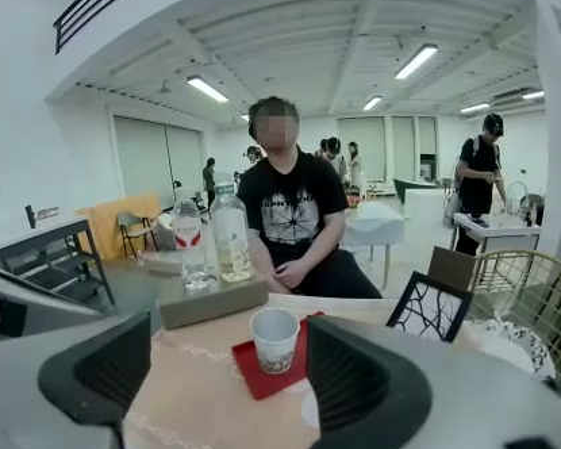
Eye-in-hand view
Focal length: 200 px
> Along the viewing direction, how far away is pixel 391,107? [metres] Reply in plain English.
Depth: 4.77 metres.
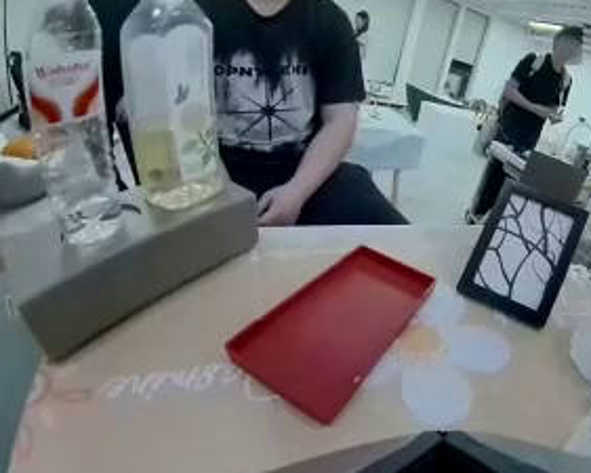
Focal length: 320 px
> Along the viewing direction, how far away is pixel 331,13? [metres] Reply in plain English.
Depth: 0.69 metres.
